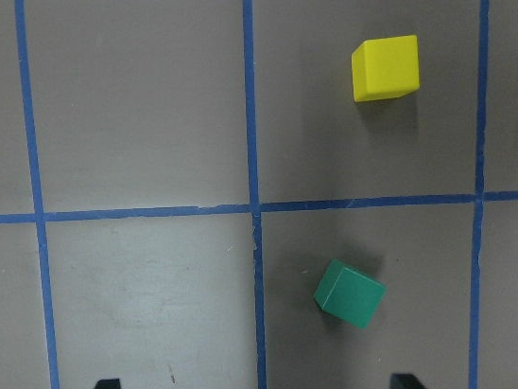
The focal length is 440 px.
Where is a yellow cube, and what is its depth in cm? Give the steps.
Pixel: (387, 61)
Edge pixels: (353, 71), (417, 64)
Apparent size = √((417 − 353)² + (71 − 64)²) = 64 px
True size ≈ 6.0 cm
Distance = focal length × true size / apparent size = 440 × 6.0 / 64 = 41.2 cm
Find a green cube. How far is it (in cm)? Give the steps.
Pixel: (346, 293)
Edge pixels: (321, 280), (376, 308)
Apparent size = √((376 − 321)² + (308 − 280)²) = 62 px
True size ≈ 6.5 cm
Distance = focal length × true size / apparent size = 440 × 6.5 / 62 = 46.1 cm
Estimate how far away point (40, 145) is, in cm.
48.0
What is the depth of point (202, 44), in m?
0.459
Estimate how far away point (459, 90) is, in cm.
46.1
